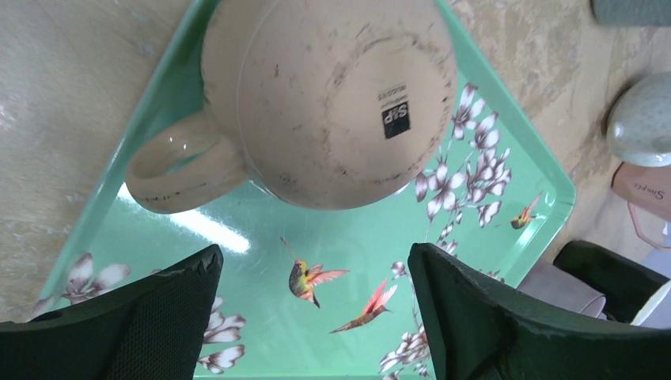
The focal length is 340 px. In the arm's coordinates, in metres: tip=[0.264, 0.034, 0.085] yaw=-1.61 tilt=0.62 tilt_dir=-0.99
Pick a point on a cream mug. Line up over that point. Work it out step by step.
Cream mug: pixel (329, 71)
Where the gripper would land: (266, 186)
Error right in the image ≈ -0.007 m (as if seen from straight overhead; perspective puts the point's pixel right of the landing spot)
Error up in the image ≈ 0.078 m
Image right, in the arm's axes = (cos(yaw), sin(yaw)) = (cos(-1.61), sin(-1.61)) = (-0.039, -0.999)
Image up, in the arm's axes = (-sin(yaw), cos(yaw)) = (0.999, -0.039)
Move = error right * image right + error up * image up = -0.007 * (-0.039, -0.999) + 0.078 * (0.999, -0.039) = (0.078, 0.004) m
Target = tip + move = (0.264, 0.034) + (0.078, 0.004) = (0.342, 0.038) m
Distance to move = sqrt(0.078^2 + 0.004^2) = 0.078 m
Lined up to begin with (within 0.02 m)? 0.078 >= 0.02, so no
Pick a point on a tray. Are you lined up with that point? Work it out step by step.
Tray: pixel (509, 203)
Where the gripper would land: (266, 186)
Error right in the image ≈ 0.253 m
Error up in the image ≈ -0.082 m
Image right, in the arm's axes = (cos(yaw), sin(yaw)) = (cos(-1.61), sin(-1.61)) = (-0.039, -0.999)
Image up, in the arm's axes = (-sin(yaw), cos(yaw)) = (0.999, -0.039)
Move = error right * image right + error up * image up = 0.253 * (-0.039, -0.999) + (-0.082) * (0.999, -0.039) = (-0.092, -0.250) m
Target = tip + move = (0.264, 0.034) + (-0.092, -0.250) = (0.172, -0.216) m
Distance to move = sqrt((-0.092)^2 + (-0.250)^2) = 0.266 m
Lined up (within 0.02 m)? 0.266 >= 0.02, so no
